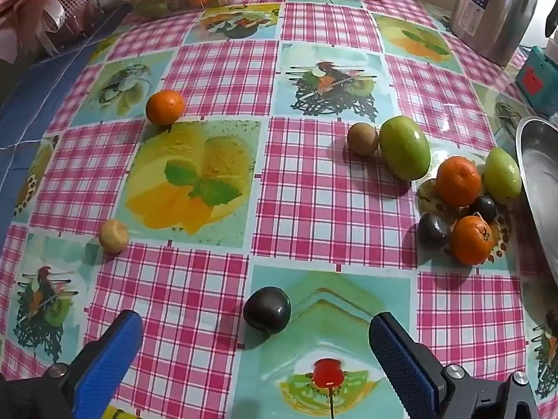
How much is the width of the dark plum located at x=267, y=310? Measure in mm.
About 28 millimetres.
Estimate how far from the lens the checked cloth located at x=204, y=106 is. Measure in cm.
About 23.7 centimetres.
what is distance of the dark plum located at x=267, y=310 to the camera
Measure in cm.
About 15.4 centimetres.
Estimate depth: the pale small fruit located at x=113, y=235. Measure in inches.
About 7.2 inches.
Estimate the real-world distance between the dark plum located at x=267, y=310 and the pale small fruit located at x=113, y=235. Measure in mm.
About 124 millimetres.
